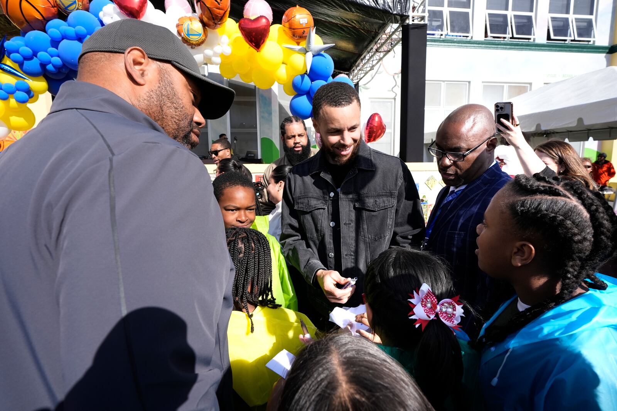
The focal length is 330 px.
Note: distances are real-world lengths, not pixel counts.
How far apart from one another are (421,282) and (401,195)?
85 cm

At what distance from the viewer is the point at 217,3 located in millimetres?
4094

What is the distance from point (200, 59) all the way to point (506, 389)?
193 inches

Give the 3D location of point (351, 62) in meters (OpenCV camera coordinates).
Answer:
(1.29, -4.29, 10.07)

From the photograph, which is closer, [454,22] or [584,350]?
[584,350]

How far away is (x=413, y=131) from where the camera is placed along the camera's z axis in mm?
5891

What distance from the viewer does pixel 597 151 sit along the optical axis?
11.8 m

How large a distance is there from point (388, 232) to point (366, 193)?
267 mm

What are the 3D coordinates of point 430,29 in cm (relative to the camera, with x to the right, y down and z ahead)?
(411, -596, 1130)

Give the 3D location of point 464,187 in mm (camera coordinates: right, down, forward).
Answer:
(854, -101, 1833)

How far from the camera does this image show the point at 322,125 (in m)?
2.02

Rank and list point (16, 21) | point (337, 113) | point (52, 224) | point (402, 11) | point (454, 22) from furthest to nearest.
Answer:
point (454, 22)
point (402, 11)
point (16, 21)
point (337, 113)
point (52, 224)

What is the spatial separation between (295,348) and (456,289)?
0.84m

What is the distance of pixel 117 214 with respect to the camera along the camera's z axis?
0.65 metres

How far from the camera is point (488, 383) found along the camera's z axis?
3.82 ft

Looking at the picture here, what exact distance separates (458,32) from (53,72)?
1185 cm

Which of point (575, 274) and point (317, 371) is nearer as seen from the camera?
point (317, 371)

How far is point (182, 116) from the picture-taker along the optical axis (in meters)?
1.07

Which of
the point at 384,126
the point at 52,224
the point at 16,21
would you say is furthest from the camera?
the point at 384,126

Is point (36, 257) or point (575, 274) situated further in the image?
point (575, 274)

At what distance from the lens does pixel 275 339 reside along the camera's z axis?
1544mm

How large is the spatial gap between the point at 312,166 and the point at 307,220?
0.36m

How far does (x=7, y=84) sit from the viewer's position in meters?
4.02
